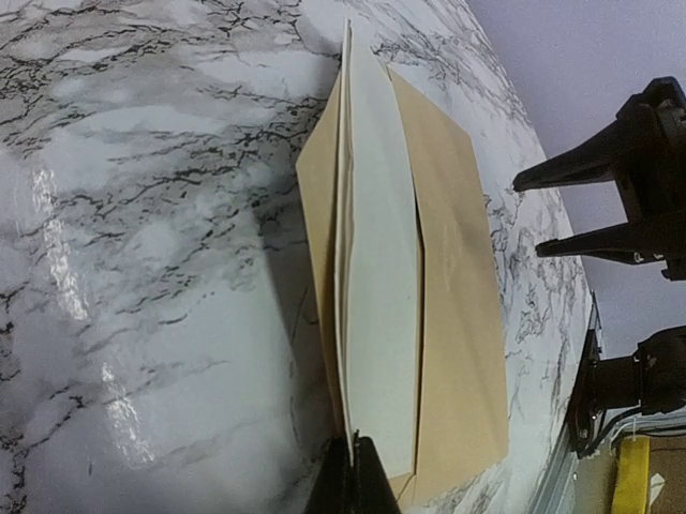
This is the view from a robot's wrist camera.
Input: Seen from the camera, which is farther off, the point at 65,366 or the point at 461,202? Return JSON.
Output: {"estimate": "point at 461,202"}
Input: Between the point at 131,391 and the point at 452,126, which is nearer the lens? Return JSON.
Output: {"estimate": "point at 131,391"}
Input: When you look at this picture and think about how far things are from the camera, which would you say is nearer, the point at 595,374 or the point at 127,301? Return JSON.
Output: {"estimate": "point at 127,301"}
